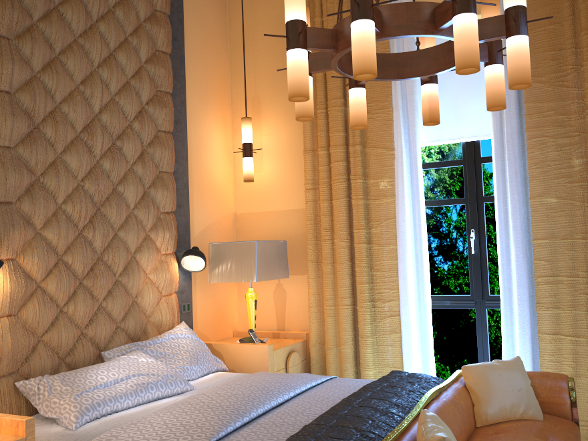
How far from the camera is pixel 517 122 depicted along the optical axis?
400 cm

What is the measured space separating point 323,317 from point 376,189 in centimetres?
107

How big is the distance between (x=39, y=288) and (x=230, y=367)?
1566 mm

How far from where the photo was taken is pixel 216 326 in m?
4.84

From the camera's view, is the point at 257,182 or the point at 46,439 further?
the point at 257,182

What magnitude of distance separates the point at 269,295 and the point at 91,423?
7.31ft

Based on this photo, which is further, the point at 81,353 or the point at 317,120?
the point at 317,120

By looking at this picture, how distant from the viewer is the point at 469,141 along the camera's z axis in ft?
14.8

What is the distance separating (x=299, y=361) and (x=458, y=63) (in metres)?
2.99

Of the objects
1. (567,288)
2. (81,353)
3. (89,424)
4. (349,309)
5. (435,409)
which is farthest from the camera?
(349,309)

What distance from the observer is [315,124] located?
469 cm

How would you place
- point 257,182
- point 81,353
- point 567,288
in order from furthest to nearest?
1. point 257,182
2. point 567,288
3. point 81,353

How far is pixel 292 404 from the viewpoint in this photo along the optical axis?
3035 millimetres

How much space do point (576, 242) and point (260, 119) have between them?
268 cm

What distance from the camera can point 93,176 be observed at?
3651 millimetres

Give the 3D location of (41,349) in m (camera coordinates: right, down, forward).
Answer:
(-1.37, 0.70, 3.25)

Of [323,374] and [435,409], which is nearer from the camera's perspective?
[435,409]

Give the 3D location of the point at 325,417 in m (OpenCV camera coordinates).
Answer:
(0.14, 0.86, 2.59)

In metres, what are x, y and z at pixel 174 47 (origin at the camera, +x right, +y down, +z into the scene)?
(-0.90, -1.31, 4.49)

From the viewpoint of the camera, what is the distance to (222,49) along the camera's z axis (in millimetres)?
5171

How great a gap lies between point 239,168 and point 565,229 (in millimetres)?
2672

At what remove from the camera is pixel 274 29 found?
5.06m

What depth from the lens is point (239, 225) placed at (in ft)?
16.9
